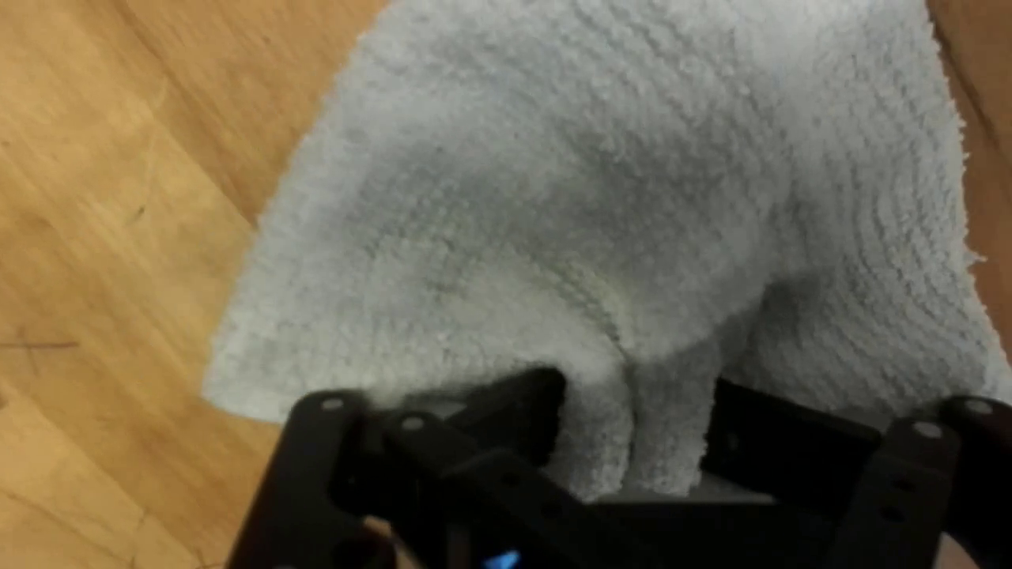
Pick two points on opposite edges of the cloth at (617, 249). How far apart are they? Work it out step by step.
Actual span ≈ 15.8 cm
Endpoints: (252, 249), (967, 249)
Span in the image = 967 − 252 = 715 px
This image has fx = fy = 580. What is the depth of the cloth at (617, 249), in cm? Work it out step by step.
Distance = focal length × actual span ÷ span in the image = 580 × 15.8 ÷ 715 = 12.8 cm
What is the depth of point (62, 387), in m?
0.149
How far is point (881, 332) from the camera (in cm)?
13.0
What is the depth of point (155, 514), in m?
0.158
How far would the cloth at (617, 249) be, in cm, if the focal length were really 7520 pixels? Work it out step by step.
Distance = focal length × actual span ÷ span in the image = 7520 × 15.8 ÷ 715 = 166.2 cm
